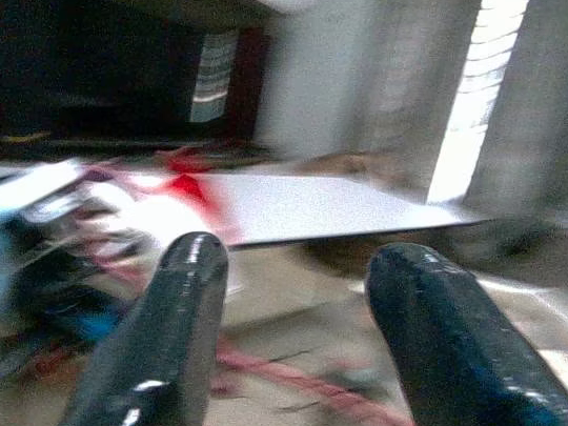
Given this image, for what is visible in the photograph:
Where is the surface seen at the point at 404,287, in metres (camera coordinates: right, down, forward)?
(0.023, 0.015, 0.084)

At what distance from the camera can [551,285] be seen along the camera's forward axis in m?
0.929

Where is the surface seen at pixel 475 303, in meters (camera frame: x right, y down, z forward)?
(0.032, 0.015, 0.071)

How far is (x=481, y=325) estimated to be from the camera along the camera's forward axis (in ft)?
0.221

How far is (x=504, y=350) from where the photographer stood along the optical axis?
0.207ft

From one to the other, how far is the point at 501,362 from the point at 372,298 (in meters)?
0.036

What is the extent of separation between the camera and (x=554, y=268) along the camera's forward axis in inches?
36.86

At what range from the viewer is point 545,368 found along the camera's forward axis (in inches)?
2.49

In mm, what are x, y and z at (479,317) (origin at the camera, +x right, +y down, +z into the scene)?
(31, 17, 69)

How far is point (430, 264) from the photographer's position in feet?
0.266

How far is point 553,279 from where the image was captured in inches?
36.68

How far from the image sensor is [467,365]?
0.209ft

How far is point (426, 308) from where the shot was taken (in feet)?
0.254
